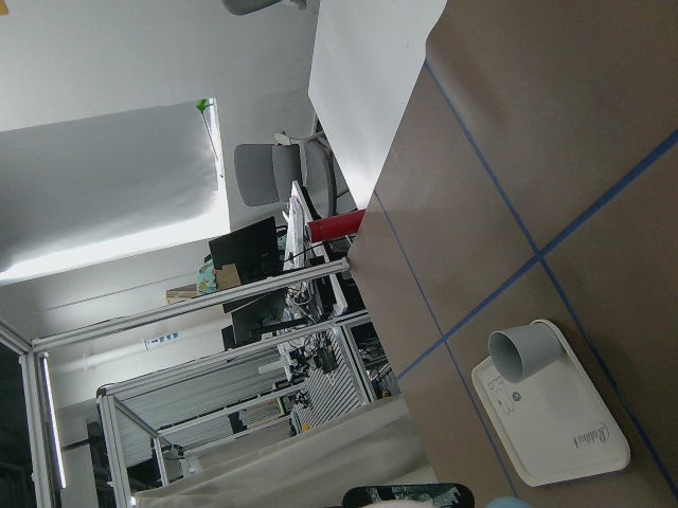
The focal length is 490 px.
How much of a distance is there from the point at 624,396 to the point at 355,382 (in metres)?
1.478

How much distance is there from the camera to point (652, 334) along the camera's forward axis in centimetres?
56.3

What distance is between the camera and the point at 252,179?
3262 millimetres

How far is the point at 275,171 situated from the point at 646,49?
9.345 feet

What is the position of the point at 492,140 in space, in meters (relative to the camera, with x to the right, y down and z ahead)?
(0.230, -0.170, 0.743)

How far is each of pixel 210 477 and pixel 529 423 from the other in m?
1.327

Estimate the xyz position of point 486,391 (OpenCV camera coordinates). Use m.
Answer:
(0.281, 0.267, 0.941)

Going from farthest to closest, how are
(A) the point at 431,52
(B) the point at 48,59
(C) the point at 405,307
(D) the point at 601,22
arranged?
(B) the point at 48,59
(C) the point at 405,307
(A) the point at 431,52
(D) the point at 601,22

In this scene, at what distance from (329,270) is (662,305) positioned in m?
1.052

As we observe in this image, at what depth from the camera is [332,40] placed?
58.54 inches

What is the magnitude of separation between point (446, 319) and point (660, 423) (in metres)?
0.477

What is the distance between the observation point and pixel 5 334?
46.09 inches

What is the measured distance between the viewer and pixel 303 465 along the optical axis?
1819 mm

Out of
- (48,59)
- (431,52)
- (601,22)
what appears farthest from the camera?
(48,59)

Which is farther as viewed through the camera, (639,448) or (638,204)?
(639,448)

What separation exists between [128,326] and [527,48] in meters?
1.202

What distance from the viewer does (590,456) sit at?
709mm

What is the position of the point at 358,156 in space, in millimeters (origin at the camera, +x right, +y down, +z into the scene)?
(57, -298, 1515)

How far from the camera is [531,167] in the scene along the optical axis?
0.680 metres

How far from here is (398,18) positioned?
1.100 meters

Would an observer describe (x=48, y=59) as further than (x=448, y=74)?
Yes

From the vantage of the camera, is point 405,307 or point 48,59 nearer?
point 405,307

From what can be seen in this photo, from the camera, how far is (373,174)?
1443 mm
